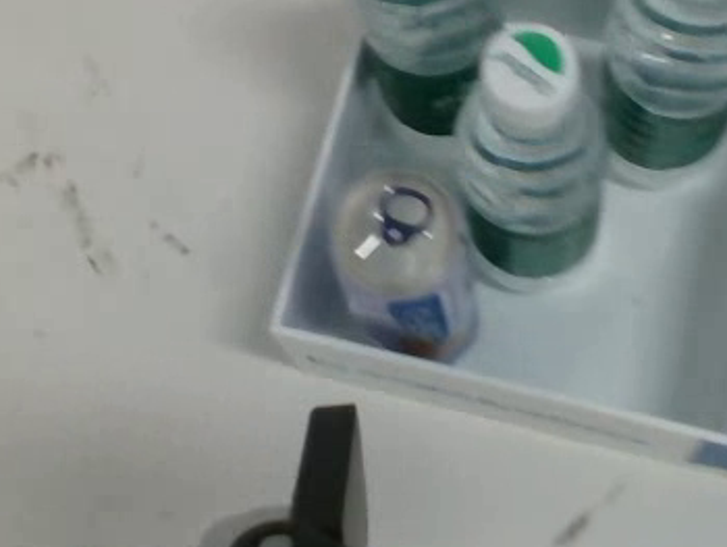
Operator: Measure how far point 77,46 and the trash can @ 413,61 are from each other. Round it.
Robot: trash can not visible
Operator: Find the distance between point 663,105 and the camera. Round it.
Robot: 49 centimeters
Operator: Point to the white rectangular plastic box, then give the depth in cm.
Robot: 684,321, 57 centimeters
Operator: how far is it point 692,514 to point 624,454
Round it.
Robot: 4 centimeters
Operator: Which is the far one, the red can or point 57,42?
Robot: can't see any red can
